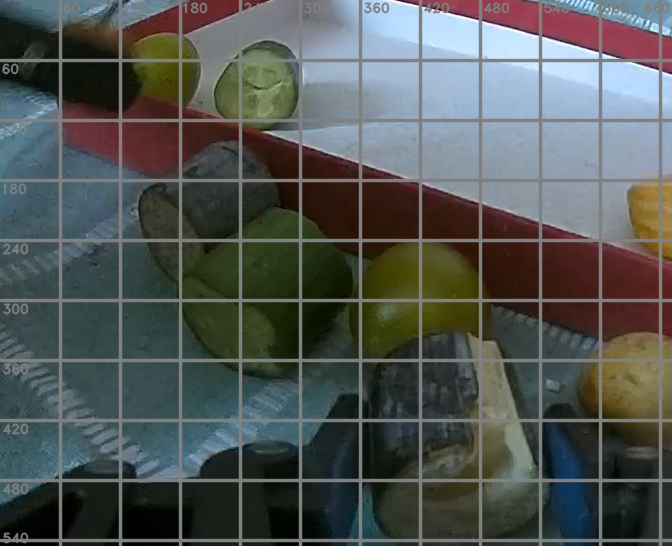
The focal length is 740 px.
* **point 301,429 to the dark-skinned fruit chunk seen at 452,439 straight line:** 6.1 cm
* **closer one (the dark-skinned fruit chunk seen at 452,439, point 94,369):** The dark-skinned fruit chunk seen at 452,439
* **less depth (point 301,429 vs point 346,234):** Point 301,429
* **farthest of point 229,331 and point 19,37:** Point 229,331
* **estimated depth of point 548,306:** 20.3 cm
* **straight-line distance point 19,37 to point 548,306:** 15.0 cm
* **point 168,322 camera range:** 20.4 cm
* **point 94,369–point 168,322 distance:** 2.6 cm
